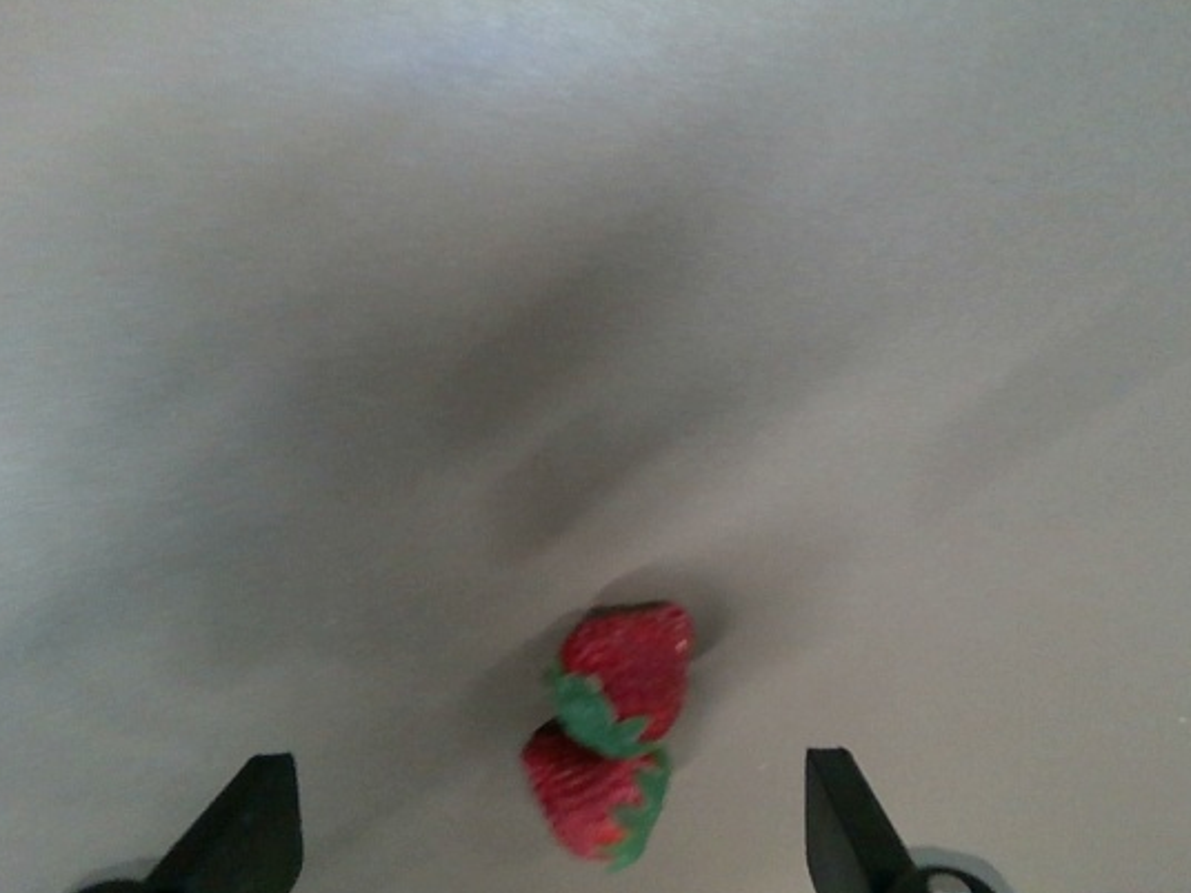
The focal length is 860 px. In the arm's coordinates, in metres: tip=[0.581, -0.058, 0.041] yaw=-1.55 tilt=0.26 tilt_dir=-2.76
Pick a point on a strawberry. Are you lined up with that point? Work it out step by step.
Strawberry: at (601, 803)
Where the gripper would land: (543, 622)
Gap right in the image ≈ 0.011 m
Gap up in the image ≈ -0.038 m
Image right, in the arm's axes = (cos(yaw), sin(yaw)) = (cos(-1.55), sin(-1.55)) = (0.021, -1.000)
Image up, in the arm's axes = (-sin(yaw), cos(yaw)) = (1.000, 0.021)
Move = gap right · image right + gap up · image up = 0.011 · (0.021, -1.000) + (-0.038) · (1.000, 0.021) = (-0.038, -0.012) m
New position = tip + move = (0.581, -0.058) + (-0.038, -0.012) = (0.543, -0.070) m
Length of the move = √((-0.038)² + (-0.012)²) = 0.040 m
Lined up (within 0.02 m)? 0.040 ≥ 0.02, so no
